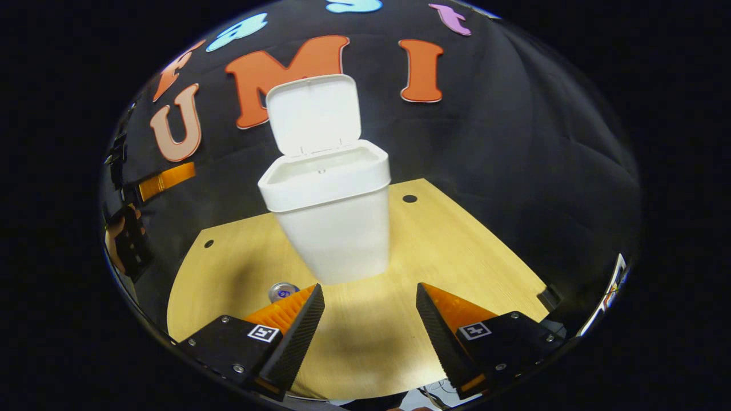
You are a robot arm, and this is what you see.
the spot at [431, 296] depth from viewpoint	11.5 centimeters
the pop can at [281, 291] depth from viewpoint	25.0 centimeters
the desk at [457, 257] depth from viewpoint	39.1 centimeters
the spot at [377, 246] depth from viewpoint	32.7 centimeters
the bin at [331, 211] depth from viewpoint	25.5 centimeters
